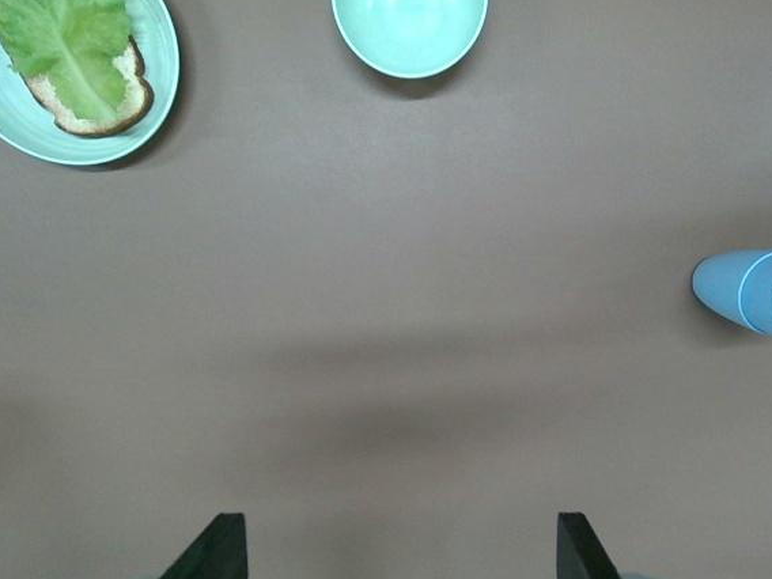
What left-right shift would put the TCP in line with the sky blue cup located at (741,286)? 28.7cm right.
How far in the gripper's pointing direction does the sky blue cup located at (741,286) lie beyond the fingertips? Close to 32.0cm.
